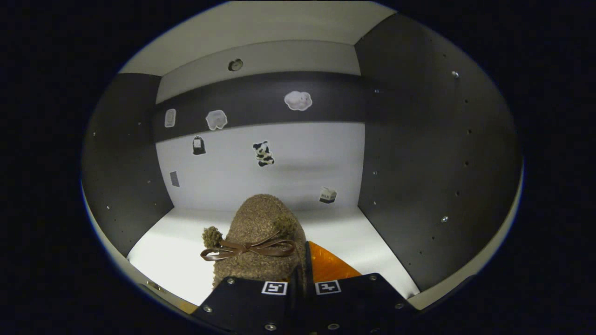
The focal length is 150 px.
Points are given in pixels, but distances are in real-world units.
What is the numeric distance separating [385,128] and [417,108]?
80 mm

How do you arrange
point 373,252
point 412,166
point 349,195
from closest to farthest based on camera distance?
1. point 412,166
2. point 373,252
3. point 349,195

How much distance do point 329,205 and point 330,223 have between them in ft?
0.185

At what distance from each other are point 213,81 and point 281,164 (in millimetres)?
242

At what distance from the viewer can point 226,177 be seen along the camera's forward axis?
0.279 meters

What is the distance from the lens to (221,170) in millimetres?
273

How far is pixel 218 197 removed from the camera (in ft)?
0.966

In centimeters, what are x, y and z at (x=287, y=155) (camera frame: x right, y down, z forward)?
(-2.1, -3.3, 27.3)

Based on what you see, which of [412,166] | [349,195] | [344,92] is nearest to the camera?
[412,166]

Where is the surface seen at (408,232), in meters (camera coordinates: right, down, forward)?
(0.145, 0.092, 0.142)

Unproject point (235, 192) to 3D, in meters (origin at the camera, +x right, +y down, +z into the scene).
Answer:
(-0.135, 0.052, 0.294)

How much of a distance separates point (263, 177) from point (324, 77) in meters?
0.249

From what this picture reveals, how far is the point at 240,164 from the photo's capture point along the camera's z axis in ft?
0.893

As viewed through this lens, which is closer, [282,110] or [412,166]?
[412,166]

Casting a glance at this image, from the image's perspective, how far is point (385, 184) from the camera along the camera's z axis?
210 mm

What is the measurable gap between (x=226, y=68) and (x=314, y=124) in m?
0.225

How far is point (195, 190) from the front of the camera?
28.4 cm

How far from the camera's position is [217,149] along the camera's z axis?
0.256m

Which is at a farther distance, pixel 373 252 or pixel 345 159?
pixel 345 159

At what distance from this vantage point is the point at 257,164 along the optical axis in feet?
0.900

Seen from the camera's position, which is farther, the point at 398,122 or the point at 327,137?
the point at 327,137

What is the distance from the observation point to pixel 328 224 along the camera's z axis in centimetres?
27.1

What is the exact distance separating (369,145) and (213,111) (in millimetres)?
307
